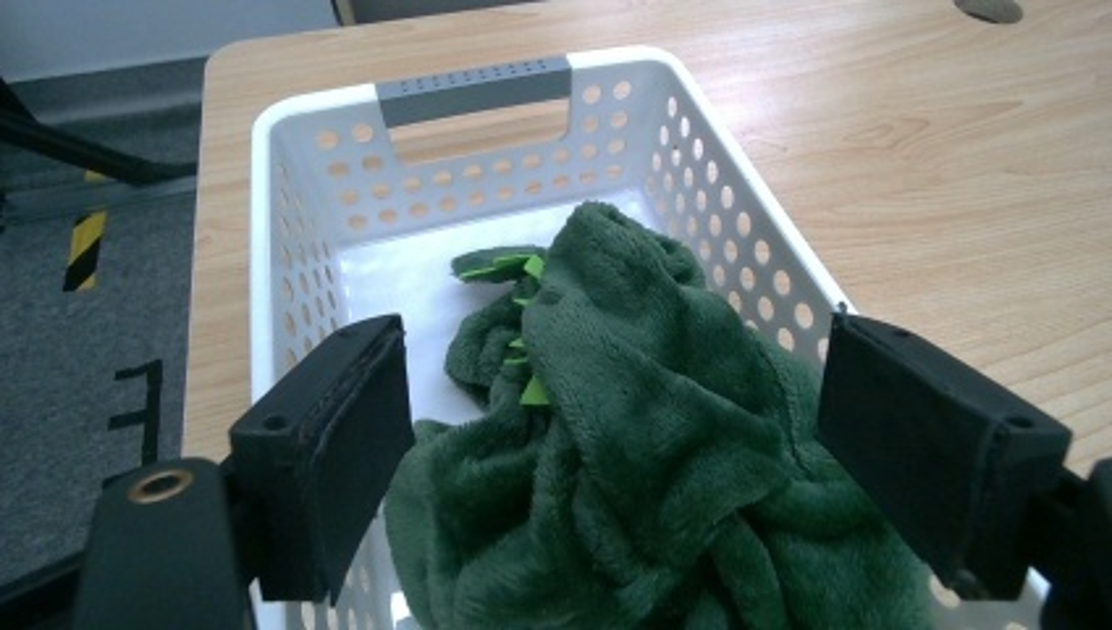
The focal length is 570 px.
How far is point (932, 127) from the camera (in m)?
0.34
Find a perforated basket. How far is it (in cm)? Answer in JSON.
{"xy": [368, 213], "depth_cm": 26.0}
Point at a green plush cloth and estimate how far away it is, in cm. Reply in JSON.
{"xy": [643, 505], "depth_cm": 13.5}
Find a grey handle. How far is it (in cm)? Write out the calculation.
Pixel: (447, 95)
Opposite edges: (380, 106), (569, 74)
Apparent span = √((569 − 380)² + (106 − 74)²) = 192 px
Real span ≈ 7.8 cm
Distance = focal length × real span ÷ apparent span = 570 × 7.8 ÷ 192 = 23.2 cm
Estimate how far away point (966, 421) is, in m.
0.07
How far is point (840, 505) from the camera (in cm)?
15.2
